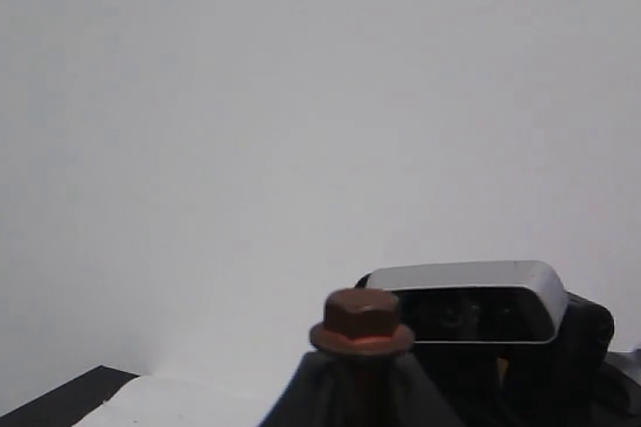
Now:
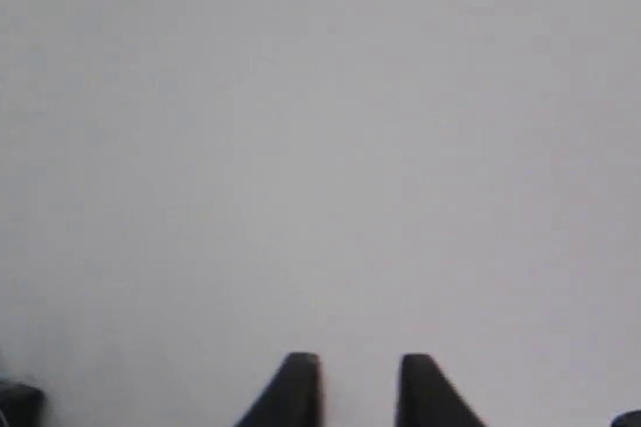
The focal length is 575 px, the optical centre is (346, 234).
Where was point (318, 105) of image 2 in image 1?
out of view
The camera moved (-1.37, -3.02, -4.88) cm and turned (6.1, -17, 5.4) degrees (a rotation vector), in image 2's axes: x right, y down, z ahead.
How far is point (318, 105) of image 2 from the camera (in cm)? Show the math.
Match in image 1: out of view, so can't triangulate
Depth ≈ 55.3 cm
